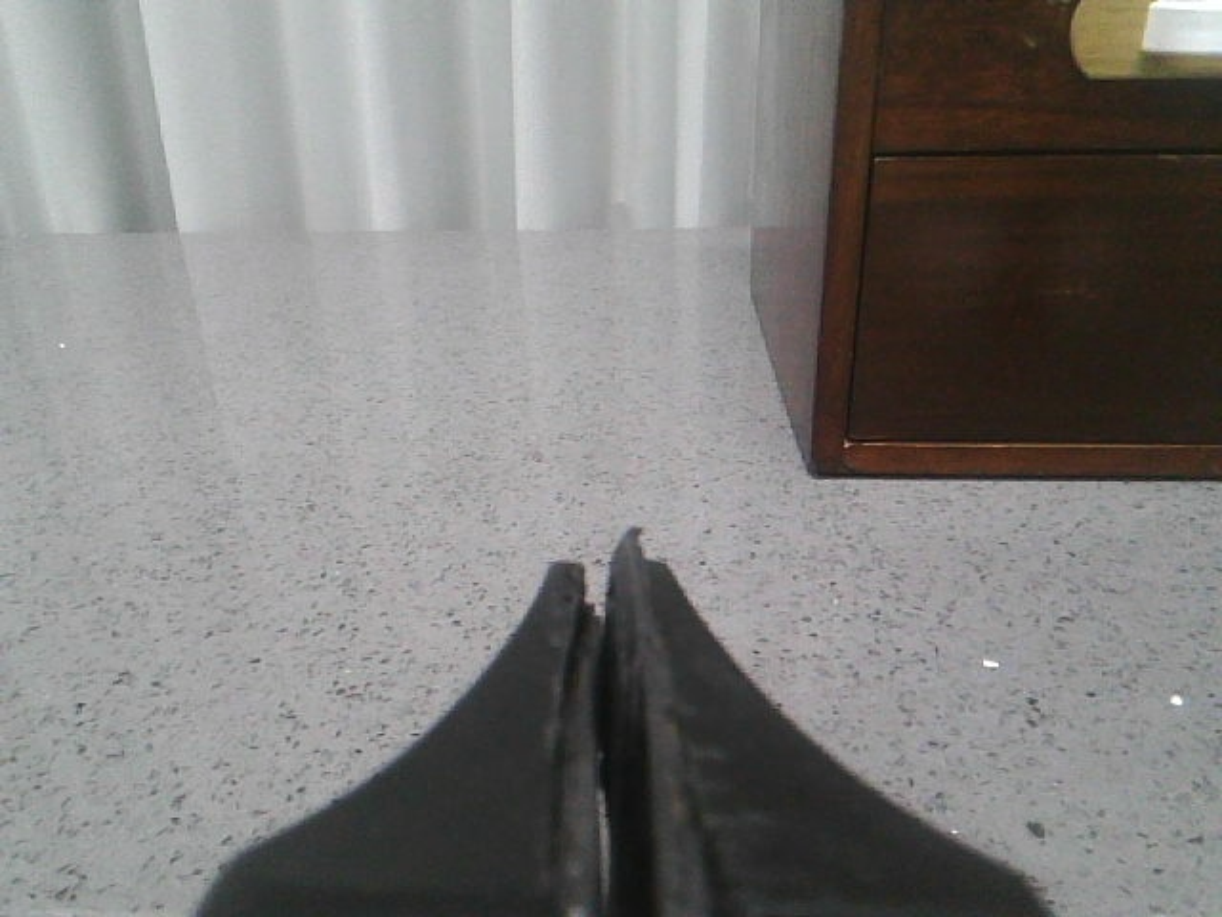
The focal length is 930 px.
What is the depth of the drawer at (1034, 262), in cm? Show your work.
Real size ≈ 10.0 cm
Edge pixels: (1034, 155), (1034, 442)
Size in the image = 442 - 155 = 287 px
Depth = focal length · real size / size in the image = 930 · 10.0 / 287 = 32.4 cm
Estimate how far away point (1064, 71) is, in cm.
28.7
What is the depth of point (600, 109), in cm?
71.6
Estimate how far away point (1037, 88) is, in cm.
29.0
